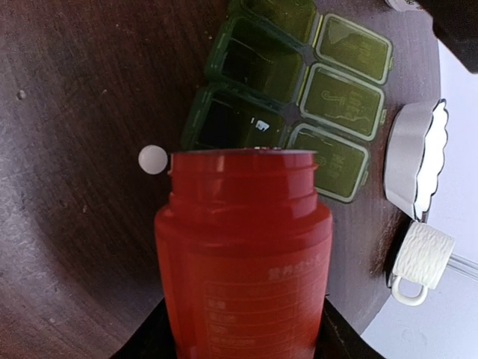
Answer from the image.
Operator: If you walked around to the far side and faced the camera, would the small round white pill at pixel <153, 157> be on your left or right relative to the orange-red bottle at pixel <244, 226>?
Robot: right
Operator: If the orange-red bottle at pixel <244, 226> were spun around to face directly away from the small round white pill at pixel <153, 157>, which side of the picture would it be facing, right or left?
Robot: right
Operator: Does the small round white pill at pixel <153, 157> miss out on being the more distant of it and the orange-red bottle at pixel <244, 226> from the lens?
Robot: no
